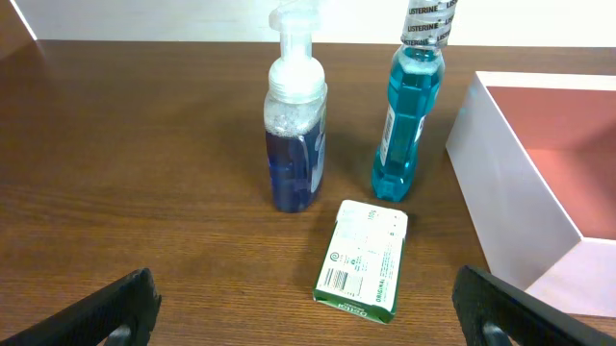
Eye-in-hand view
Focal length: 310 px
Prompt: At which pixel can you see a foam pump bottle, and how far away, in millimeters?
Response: (295, 125), 229 millimeters

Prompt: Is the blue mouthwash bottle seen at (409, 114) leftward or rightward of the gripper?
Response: Right.

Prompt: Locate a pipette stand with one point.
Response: I'd need a view that shows the pipette stand, and this one doesn't.

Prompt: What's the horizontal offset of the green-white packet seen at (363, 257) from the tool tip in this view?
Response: 41 millimeters right.

